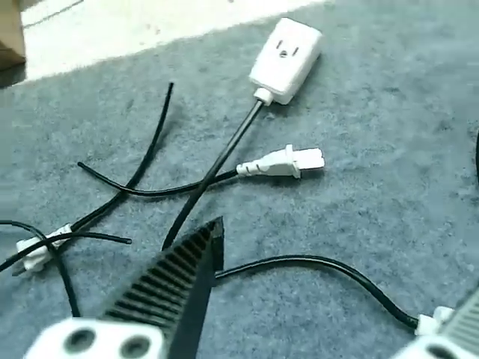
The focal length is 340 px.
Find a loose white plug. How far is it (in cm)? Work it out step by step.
Pixel: (284, 161)
Endpoints: (253, 160), (324, 162)
Apparent size = √((324 − 253)² + (162 − 160)²) = 71 px
Real size ≈ 4.4 cm
Distance from the camera = focal length × real size ÷ apparent size = 340 × 4.4 ÷ 71 = 21.1 cm
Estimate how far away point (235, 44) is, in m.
0.25
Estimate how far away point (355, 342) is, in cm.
19.2
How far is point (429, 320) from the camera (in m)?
0.18
